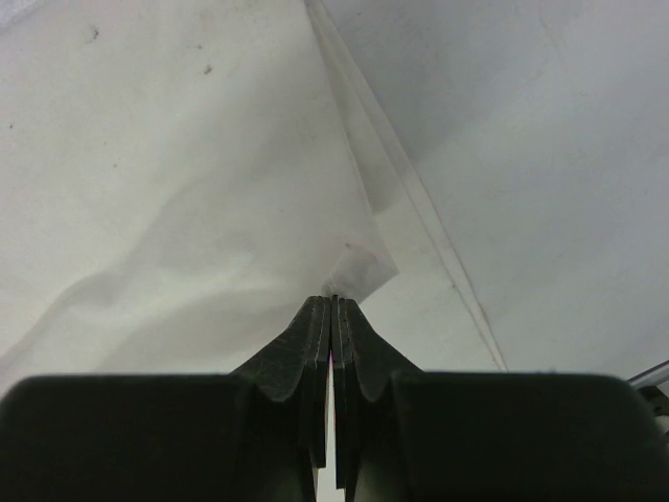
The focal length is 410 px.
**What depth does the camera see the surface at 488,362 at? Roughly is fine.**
It's 10 in away.

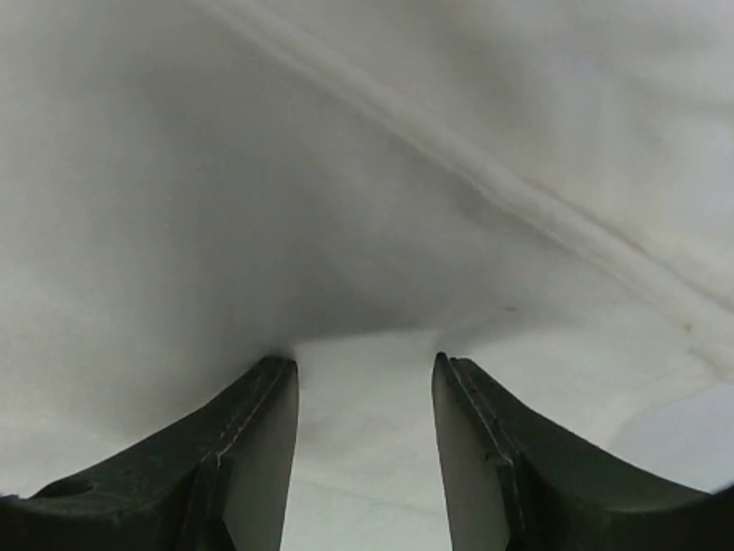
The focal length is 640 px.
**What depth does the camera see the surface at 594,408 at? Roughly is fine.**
It's 8 in away.

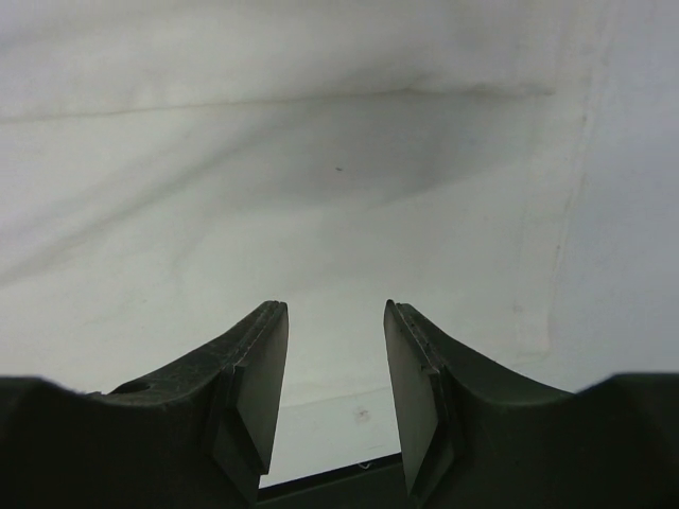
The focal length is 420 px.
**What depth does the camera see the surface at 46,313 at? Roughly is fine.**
It's 8 in away.

